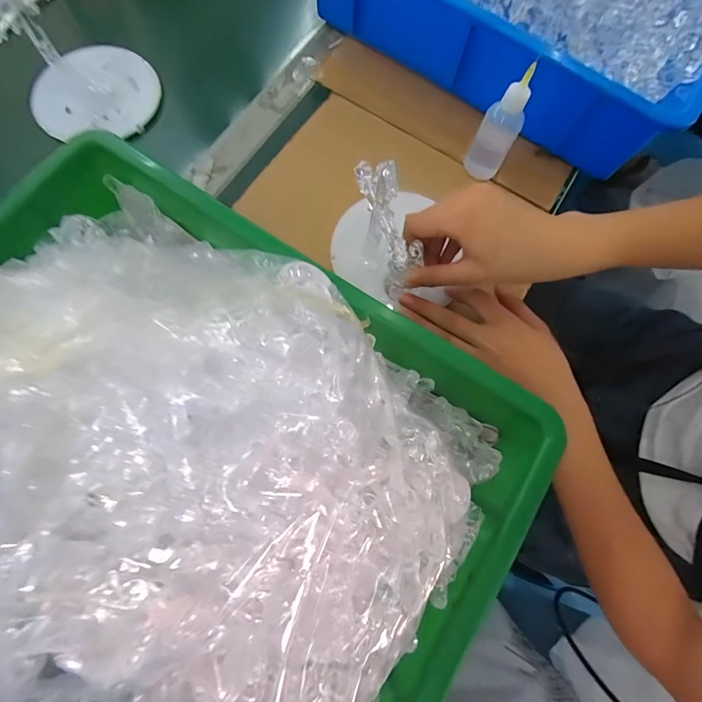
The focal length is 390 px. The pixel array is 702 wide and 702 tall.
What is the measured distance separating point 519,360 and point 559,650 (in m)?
0.838

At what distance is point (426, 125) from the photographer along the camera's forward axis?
0.414 m

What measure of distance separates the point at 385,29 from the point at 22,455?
49.5cm

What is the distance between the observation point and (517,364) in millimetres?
314

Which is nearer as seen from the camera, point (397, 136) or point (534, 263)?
point (534, 263)

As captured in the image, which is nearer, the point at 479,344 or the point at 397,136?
the point at 479,344

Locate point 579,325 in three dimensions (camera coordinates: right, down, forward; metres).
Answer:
(0.290, -0.032, 0.489)

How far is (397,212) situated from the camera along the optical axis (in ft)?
1.248

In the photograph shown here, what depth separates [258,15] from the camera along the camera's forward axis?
42.83 inches

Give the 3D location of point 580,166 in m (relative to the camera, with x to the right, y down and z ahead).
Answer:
(0.239, -0.193, 0.402)

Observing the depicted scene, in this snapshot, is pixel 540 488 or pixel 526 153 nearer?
pixel 540 488

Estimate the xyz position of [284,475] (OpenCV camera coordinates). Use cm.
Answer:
(-3.0, 5.7, 17.6)

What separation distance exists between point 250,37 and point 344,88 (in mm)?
1000

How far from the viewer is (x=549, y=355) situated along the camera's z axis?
0.314m

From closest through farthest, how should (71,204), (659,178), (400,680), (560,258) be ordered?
(400,680) → (560,258) → (71,204) → (659,178)

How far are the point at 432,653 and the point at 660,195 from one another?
3.271ft

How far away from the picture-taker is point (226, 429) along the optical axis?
0.577ft

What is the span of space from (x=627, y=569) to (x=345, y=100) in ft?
1.690

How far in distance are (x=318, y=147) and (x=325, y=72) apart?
113 mm

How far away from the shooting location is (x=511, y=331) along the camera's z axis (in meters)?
0.317

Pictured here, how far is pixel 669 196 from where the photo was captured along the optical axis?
0.819 metres

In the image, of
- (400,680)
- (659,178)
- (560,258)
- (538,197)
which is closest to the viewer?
(400,680)

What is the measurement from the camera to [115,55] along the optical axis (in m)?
0.431
